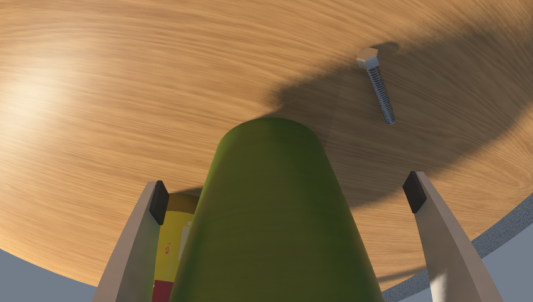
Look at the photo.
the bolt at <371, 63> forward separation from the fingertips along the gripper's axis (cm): 2.7
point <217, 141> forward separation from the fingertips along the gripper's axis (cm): 3.7
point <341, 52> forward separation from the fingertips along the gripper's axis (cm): 3.7
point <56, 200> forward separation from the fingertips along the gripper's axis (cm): 3.8
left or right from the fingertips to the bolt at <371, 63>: right
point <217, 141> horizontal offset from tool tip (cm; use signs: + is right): -3.6
